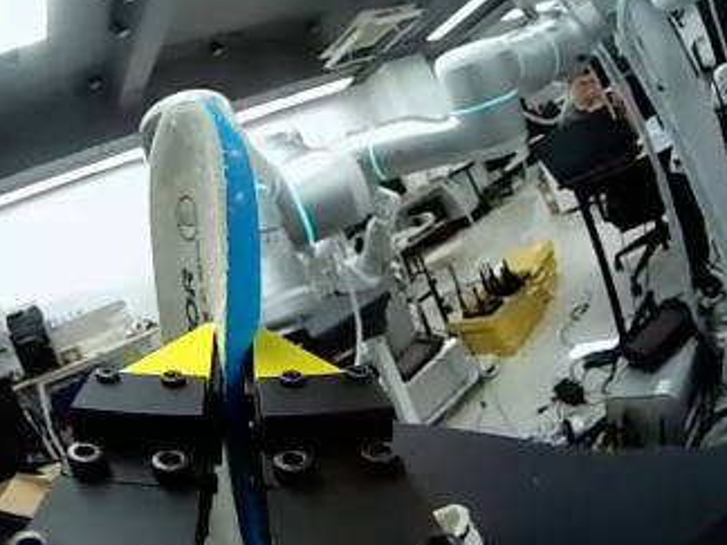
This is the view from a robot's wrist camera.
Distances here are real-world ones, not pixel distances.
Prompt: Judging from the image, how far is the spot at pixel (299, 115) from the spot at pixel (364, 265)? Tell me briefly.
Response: approx 3.97 m

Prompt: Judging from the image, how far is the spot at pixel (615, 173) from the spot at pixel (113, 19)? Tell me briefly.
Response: approx 3.78 m

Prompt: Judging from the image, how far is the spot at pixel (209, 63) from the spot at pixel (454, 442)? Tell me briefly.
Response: approx 5.07 m

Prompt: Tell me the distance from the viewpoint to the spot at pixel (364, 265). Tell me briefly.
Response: It's roughly 2.31 m from the lens.

